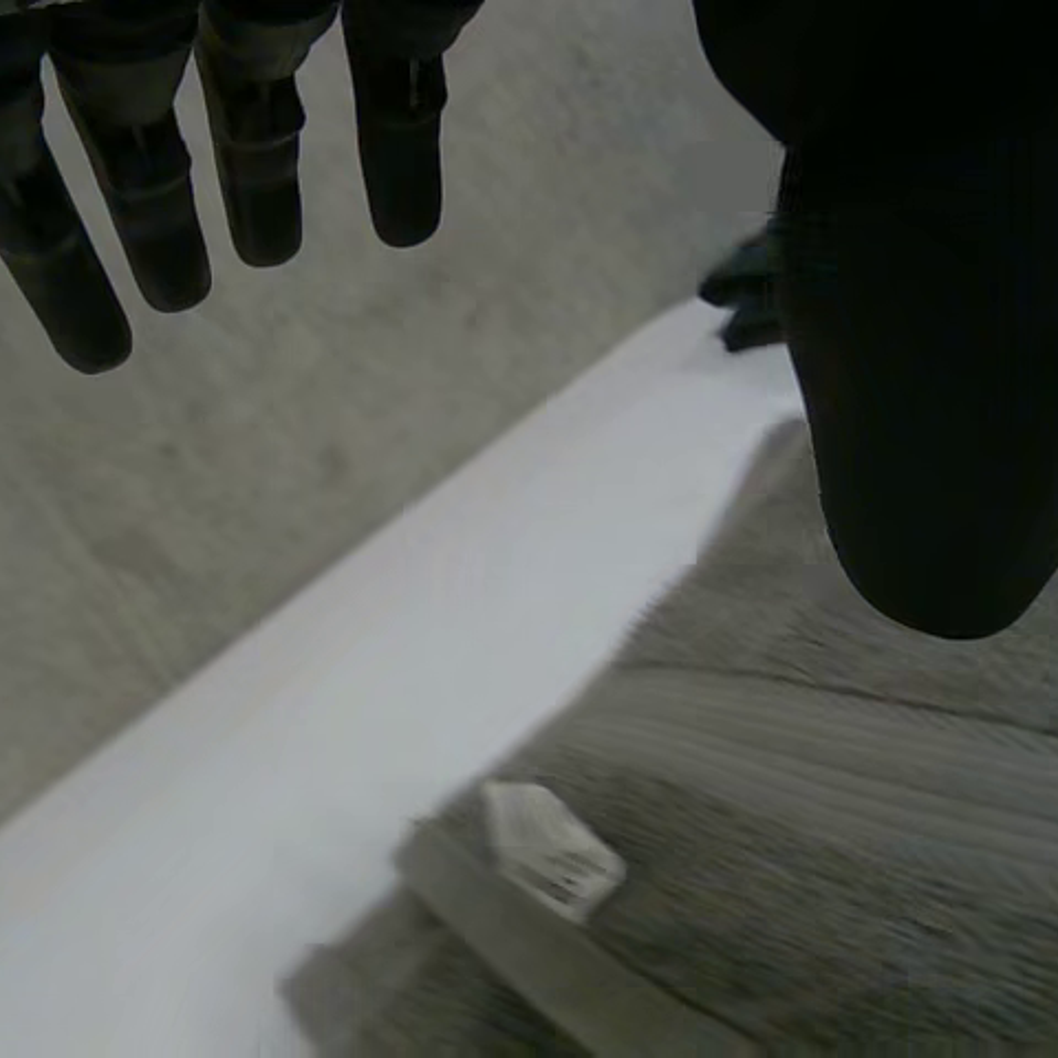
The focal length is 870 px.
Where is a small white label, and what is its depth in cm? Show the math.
Location: (549, 854)
Edges: (509, 878), (572, 813)
Size in the image = sqrt((572 - 509)**2 + (878 - 813)**2) = 91 px
True size ~ 2.7 cm
Depth = focal length * true size / size in the image = 870 * 2.7 / 91 = 25.8 cm
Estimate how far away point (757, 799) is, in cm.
23.3
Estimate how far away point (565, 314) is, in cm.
87.7
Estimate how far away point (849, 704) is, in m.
0.247
